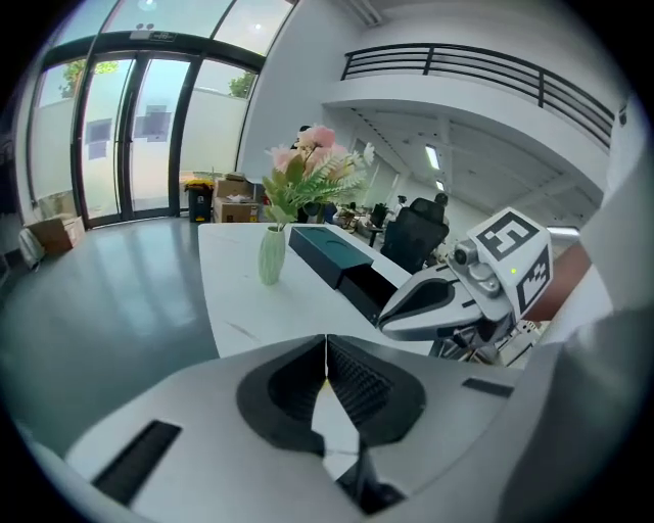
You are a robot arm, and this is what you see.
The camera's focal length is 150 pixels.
Operator: How far is the pale green vase at <271, 255> from the spot at <395, 128>? I need it in cm. Reply in plain English.
Robot: Somewhere around 405.8 centimeters.
Operator: Quick check: how far is the spot at <459, 313> from the spot at <275, 151>? I need it in cm. Reply in plain English.
Robot: approx 30.6 centimeters
Operator: How far apart, point to point, are the spot at <357, 300> and the spot at <276, 131>? I need it in cm. Reply in plain English.
Robot: Approximately 290.4 centimeters.
Operator: i need the depth for the spot at <272, 215>
I need it in cm. Reply in plain English.
Robot: Somewhere near 24.5 centimeters.
Operator: The pale green vase at <271, 255>: less than 61 centimeters from camera? True or false?
Robot: true
Operator: Range to the spot at <459, 313>? I need it in cm. Reply in plain English.
Robot: It's 11.6 centimeters away.
